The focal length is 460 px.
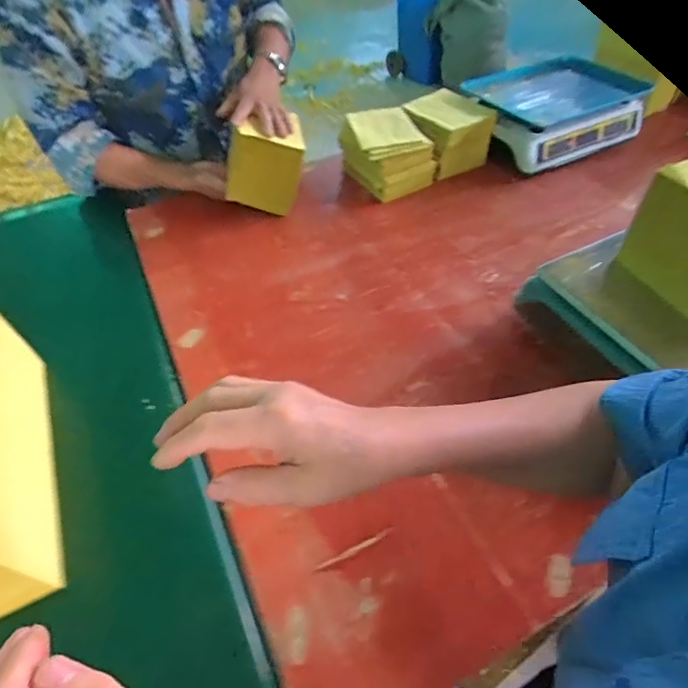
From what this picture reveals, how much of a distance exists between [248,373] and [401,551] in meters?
0.295

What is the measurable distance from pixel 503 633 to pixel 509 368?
31.5 cm

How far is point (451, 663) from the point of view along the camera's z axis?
1.358ft

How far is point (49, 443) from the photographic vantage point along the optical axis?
0.533 meters

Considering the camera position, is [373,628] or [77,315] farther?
[77,315]

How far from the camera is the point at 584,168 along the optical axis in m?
0.985

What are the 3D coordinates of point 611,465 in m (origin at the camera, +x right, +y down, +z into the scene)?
(0.214, 0.097, 0.368)

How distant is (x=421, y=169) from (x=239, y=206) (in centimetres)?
35.8

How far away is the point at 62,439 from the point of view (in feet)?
1.985

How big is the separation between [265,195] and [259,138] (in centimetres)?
9.9

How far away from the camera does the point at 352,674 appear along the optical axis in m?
0.409

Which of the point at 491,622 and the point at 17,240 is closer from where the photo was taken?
the point at 491,622

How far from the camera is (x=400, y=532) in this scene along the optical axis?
0.482 m

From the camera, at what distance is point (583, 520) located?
472 mm

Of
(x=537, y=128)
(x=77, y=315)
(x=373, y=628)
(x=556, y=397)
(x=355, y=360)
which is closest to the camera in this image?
(x=556, y=397)

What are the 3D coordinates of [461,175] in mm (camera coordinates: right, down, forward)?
(241, -346, 942)

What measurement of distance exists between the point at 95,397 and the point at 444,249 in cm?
59.9

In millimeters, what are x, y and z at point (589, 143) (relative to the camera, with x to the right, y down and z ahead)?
(516, -423, 968)

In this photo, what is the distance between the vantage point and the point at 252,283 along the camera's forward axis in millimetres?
760

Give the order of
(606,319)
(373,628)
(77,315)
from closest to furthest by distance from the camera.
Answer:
1. (373,628)
2. (606,319)
3. (77,315)

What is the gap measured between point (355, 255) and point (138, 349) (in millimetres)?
373

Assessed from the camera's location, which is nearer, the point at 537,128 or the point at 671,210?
the point at 671,210

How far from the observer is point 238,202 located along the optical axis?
2.789 ft
